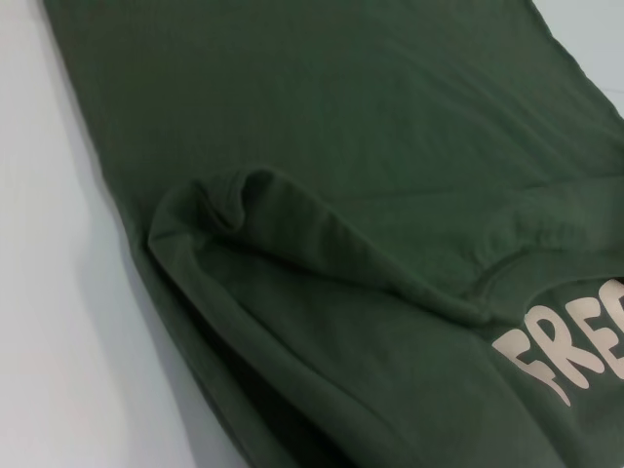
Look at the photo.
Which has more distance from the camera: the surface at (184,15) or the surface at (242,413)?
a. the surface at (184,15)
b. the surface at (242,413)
a
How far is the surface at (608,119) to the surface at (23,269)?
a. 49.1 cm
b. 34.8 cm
a
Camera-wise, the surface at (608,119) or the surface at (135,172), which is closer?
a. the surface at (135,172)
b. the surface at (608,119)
a
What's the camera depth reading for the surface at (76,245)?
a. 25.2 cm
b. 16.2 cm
a
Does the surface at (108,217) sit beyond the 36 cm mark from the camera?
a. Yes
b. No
b
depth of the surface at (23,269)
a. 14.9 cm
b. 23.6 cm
b
